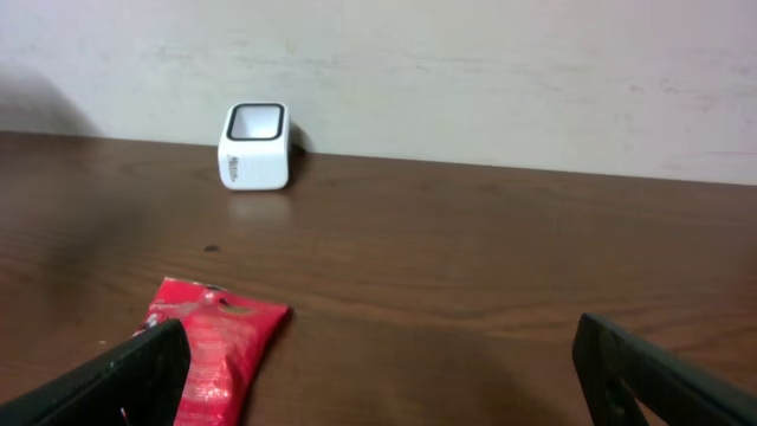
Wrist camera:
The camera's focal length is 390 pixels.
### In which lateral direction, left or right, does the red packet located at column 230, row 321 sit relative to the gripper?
left

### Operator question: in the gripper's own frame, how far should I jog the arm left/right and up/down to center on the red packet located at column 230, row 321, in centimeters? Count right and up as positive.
[-10.4, -11.2]

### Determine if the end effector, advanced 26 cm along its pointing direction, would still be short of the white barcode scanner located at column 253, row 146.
yep

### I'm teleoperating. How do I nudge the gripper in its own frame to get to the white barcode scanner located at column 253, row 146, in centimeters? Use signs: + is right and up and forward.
[-15.4, -5.3, 39.6]

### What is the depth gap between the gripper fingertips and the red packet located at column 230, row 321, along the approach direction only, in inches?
5.6

